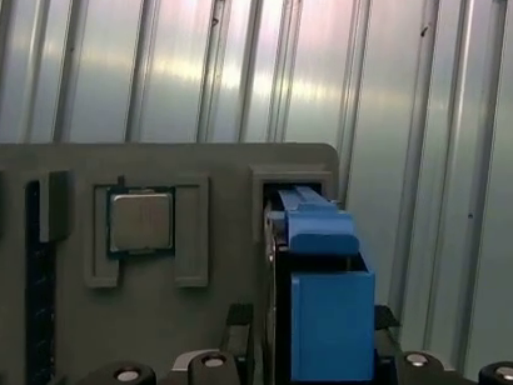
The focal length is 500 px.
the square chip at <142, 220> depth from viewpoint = 26 centimeters
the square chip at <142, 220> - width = 3 centimeters
